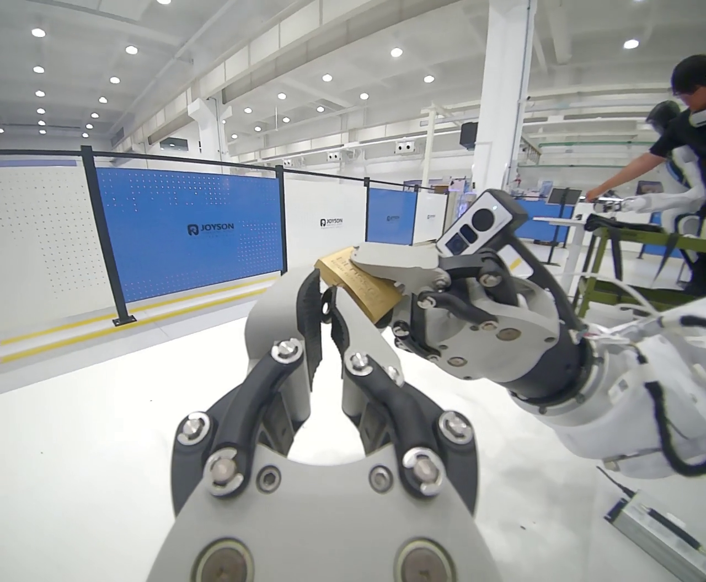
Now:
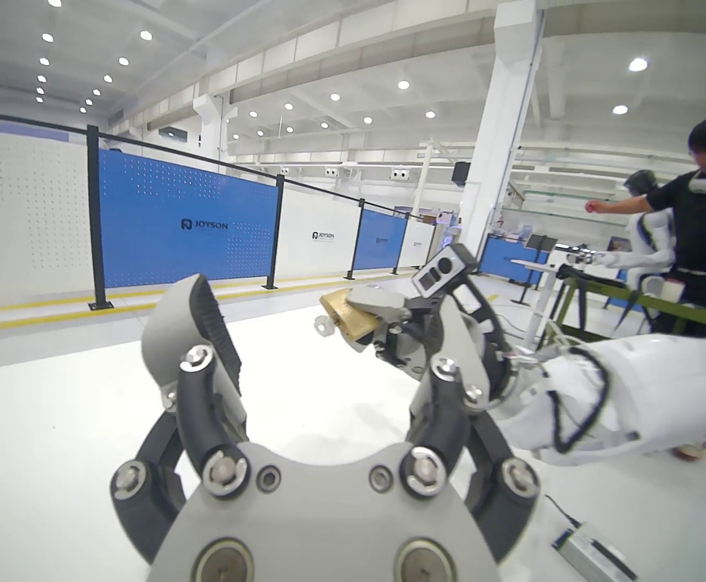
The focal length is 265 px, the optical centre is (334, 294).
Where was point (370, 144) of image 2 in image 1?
[370, 121]
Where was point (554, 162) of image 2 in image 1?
[567, 109]
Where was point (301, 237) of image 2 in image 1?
[310, 226]
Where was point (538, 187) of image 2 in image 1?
[553, 138]
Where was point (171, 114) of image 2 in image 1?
[168, 124]
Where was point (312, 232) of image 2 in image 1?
[319, 220]
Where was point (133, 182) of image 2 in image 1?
[135, 195]
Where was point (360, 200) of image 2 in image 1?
[365, 179]
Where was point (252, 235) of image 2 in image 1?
[259, 231]
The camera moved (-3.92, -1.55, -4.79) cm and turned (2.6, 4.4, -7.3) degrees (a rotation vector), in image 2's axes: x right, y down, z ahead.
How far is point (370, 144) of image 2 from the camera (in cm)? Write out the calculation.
Same point in image 1: (370, 121)
Lens distortion: small
With the camera's turn undone = (370, 121) rotated by (-2.6, -4.4, 7.3) degrees = (369, 144)
Disparity in x = 369 − 370 = -1 px, too small to triangulate
Estimated depth ≈ 662.2 cm
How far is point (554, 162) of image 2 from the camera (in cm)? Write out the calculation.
Same point in image 1: (567, 109)
Lens distortion: too large to triangulate
Estimated depth ≈ 529.3 cm
